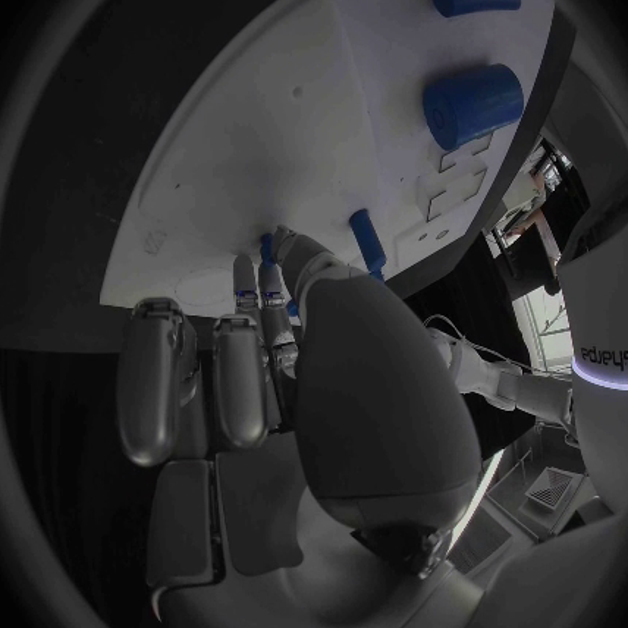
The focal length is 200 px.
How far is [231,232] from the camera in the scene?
11.2 cm

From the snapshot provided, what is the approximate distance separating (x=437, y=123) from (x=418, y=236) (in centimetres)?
17.2

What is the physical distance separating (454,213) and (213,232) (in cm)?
27.7

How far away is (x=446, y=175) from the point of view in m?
0.125

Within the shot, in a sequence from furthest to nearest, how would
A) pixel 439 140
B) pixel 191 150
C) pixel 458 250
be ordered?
pixel 458 250
pixel 439 140
pixel 191 150

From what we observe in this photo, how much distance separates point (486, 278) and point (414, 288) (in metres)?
1.052

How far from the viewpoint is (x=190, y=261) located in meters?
0.128

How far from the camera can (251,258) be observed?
0.145 meters

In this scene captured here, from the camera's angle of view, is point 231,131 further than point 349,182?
No

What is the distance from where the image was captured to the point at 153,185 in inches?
2.57

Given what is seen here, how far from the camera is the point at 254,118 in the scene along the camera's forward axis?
6.1cm

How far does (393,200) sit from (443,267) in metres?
0.506

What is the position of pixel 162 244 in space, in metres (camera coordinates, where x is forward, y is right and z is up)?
(0.101, -0.096, 0.035)

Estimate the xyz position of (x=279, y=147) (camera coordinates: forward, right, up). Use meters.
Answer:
(0.077, -0.016, 0.060)

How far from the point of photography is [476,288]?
1134mm

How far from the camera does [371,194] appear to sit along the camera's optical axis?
127mm

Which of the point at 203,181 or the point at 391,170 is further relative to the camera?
the point at 391,170

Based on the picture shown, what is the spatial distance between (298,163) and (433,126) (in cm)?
8.2

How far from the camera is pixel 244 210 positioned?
3.98 inches

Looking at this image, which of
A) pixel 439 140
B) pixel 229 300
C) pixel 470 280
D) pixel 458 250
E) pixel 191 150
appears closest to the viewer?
pixel 191 150

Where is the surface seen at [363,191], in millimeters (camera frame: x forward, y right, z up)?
(121, 33, 66)

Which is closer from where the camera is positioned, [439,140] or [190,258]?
[439,140]

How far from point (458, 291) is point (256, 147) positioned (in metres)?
1.537
